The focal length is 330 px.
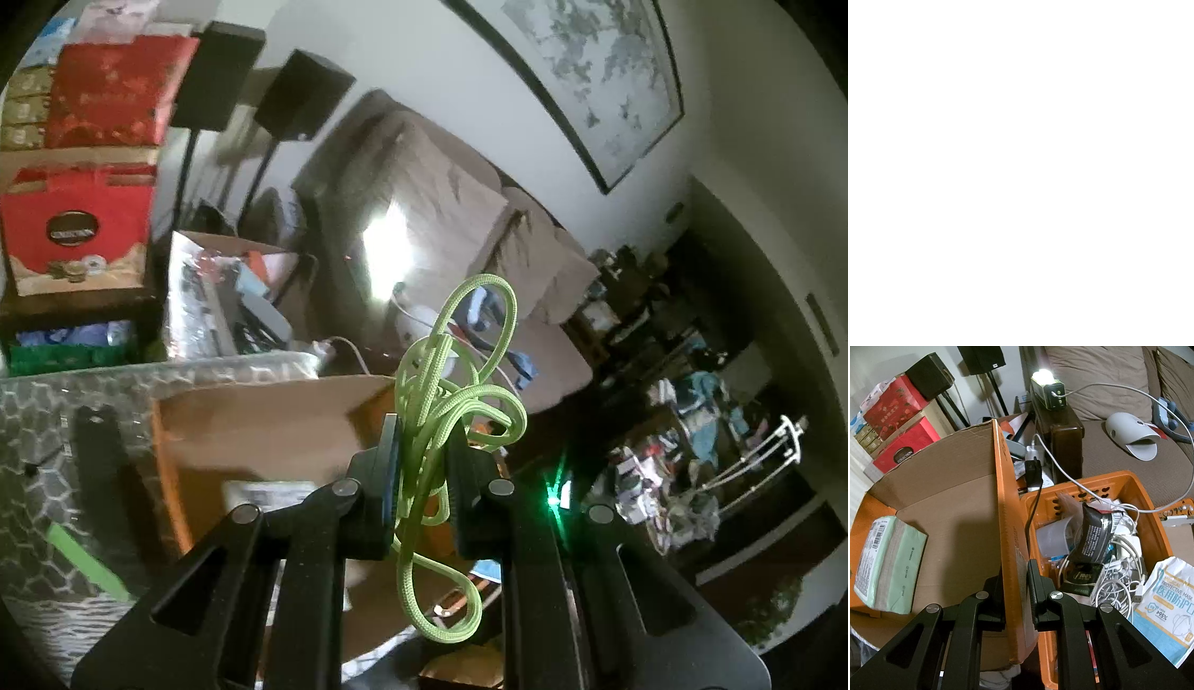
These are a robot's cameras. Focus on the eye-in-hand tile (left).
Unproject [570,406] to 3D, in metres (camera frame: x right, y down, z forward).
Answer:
(1.209, 0.525, 2.433)

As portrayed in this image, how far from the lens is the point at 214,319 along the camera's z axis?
0.56m

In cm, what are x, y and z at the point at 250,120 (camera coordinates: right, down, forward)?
(-50.3, -65.8, 70.9)

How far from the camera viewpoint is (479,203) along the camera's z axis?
1086 millimetres

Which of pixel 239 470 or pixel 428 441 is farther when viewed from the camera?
pixel 239 470

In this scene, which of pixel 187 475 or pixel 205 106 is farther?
pixel 205 106

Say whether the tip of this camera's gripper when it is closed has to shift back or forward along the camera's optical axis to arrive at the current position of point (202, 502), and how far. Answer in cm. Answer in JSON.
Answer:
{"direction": "forward", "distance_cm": 11.6}

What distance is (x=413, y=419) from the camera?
114 mm

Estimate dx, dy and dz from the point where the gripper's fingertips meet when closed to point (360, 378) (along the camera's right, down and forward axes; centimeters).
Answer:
(-7.0, 0.7, 24.5)

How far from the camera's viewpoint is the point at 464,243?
1116 millimetres

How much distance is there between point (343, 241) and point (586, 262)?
1619 mm

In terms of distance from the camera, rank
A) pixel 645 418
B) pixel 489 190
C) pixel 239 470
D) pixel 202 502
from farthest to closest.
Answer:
1. pixel 645 418
2. pixel 489 190
3. pixel 239 470
4. pixel 202 502

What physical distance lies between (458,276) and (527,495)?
1.14m

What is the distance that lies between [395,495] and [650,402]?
2408 millimetres

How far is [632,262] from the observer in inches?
104.16

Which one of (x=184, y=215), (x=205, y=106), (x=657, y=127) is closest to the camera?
(x=205, y=106)

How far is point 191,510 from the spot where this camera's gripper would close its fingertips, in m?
0.28

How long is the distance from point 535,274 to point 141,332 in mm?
1596

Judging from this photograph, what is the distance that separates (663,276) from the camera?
10.448 feet

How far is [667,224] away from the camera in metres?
2.69

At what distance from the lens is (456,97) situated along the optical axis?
36.77 inches

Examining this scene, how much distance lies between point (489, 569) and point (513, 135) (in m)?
1.50

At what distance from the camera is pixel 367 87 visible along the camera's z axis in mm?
792

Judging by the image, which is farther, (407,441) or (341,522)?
(407,441)

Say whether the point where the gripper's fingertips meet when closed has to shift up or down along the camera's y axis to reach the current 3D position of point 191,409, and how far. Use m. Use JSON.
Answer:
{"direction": "down", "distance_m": 0.027}

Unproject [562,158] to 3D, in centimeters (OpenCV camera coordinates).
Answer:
(72.8, -94.7, 138.0)

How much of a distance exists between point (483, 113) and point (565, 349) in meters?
1.46
